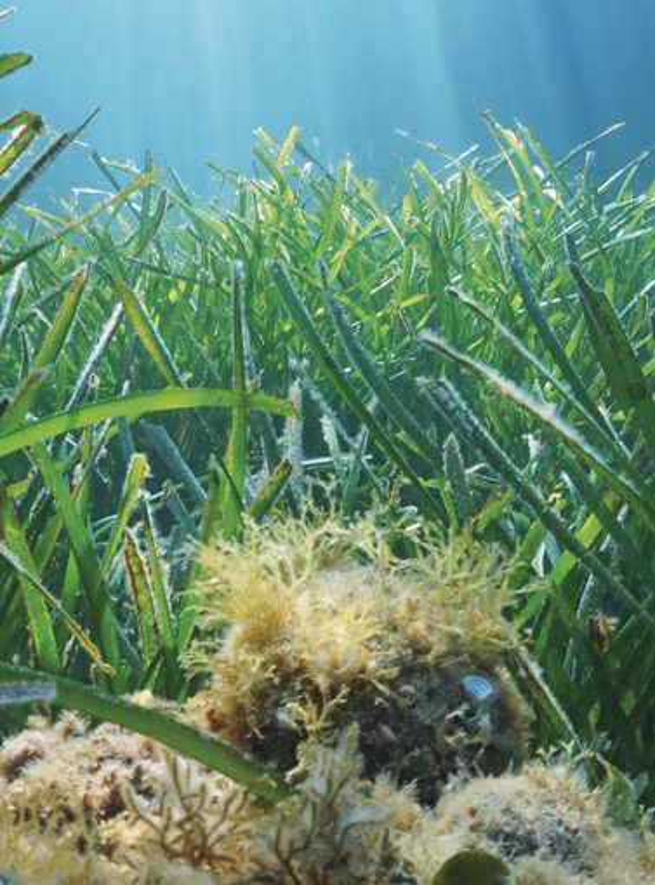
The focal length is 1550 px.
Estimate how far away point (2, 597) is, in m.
0.777
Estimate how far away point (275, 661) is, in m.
0.588
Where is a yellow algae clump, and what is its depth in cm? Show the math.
Position in the image: (358, 651)
Edge pixels: (202, 609), (515, 692)
Apparent size = sqrt((515 - 202)**2 + (692 - 609)**2) = 324 px
True size ~ 12.5 cm
Distance = focal length * true size / apparent size = 1550 * 12.5 / 324 = 59.8 cm
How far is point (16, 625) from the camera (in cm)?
76.1
